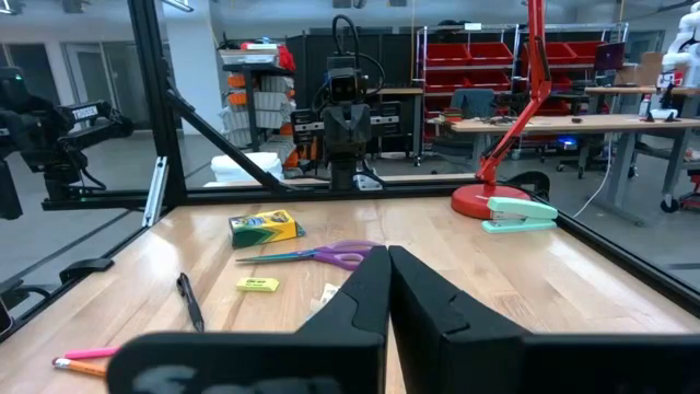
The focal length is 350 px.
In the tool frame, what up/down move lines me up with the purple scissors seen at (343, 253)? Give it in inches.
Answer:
7.9 inches down.
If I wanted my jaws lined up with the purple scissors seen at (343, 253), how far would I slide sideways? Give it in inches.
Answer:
0.9 inches left.
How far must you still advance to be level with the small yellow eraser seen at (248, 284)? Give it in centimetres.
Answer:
About 28.4 centimetres.
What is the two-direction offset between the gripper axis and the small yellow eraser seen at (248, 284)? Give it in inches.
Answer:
5.6 inches left, 8.0 inches down.
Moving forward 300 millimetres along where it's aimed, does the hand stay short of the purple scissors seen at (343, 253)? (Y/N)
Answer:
Y.
